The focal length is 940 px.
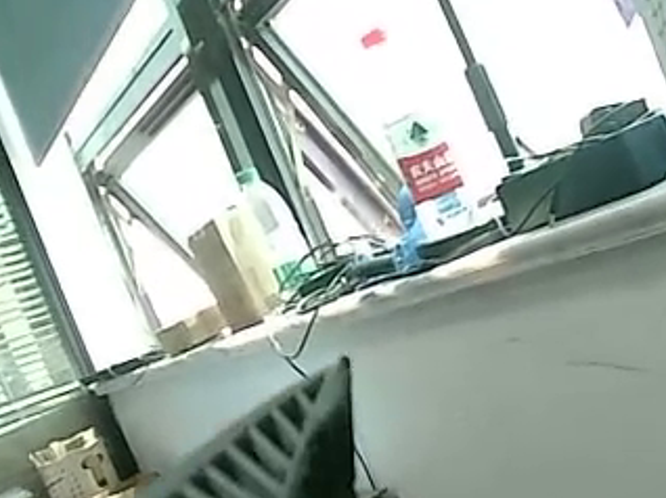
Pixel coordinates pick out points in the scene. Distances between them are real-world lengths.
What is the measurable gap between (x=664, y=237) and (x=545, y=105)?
0.254 meters

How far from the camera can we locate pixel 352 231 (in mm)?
1461

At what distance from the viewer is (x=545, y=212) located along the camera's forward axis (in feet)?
2.716

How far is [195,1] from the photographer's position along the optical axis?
1.509 metres

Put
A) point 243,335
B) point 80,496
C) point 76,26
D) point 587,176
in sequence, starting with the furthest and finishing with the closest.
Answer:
point 80,496
point 76,26
point 243,335
point 587,176

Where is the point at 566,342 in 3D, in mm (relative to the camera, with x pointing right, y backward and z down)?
(217, -866, 88)

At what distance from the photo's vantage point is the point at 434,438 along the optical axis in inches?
44.08

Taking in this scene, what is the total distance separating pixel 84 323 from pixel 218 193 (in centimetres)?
62.7

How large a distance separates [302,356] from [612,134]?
0.703m

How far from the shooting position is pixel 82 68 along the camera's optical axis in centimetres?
163.8

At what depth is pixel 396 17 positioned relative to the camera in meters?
1.061

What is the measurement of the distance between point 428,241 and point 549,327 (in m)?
0.164

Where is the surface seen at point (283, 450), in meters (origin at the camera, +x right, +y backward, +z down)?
(-0.005, -0.104, 0.022)

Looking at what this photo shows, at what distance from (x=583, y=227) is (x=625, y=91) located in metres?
0.162

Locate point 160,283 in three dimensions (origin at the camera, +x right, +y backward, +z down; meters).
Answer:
(-0.389, -2.225, 0.078)

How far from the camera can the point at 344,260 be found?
121.4 cm

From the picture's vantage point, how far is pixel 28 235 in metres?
2.284

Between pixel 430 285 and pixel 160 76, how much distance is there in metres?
1.008

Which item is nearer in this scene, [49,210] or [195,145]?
[195,145]

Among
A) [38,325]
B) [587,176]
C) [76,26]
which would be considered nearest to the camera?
[587,176]

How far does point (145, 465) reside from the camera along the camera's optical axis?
2.145 metres

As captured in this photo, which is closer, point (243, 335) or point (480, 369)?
point (480, 369)

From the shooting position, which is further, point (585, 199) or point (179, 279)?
point (179, 279)
